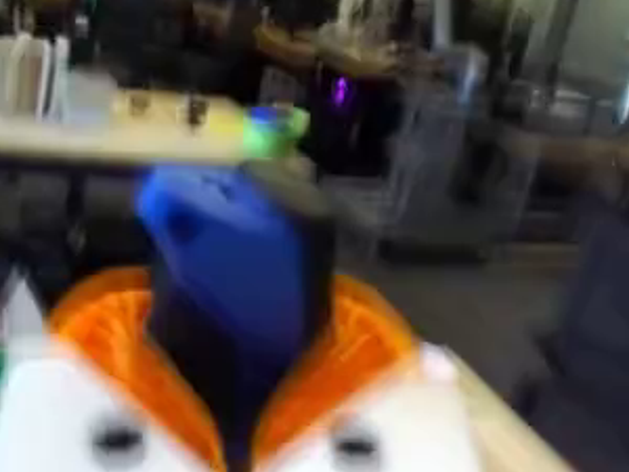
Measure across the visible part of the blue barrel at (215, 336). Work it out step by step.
Actual span ≈ 3.6 cm
Edges: (154, 336), (317, 336)
Apparent span = 317 - 154 = 163 px
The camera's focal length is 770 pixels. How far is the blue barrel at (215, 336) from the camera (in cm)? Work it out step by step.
Depth = focal length · actual span / apparent span = 770 · 3.6 / 163 = 17.0 cm
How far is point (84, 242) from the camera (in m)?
2.85
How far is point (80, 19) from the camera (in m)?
3.30
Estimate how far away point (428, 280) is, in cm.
356.2
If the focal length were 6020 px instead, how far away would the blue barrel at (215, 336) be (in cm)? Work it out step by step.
Depth = focal length · actual span / apparent span = 6020 · 3.6 / 163 = 133.0 cm
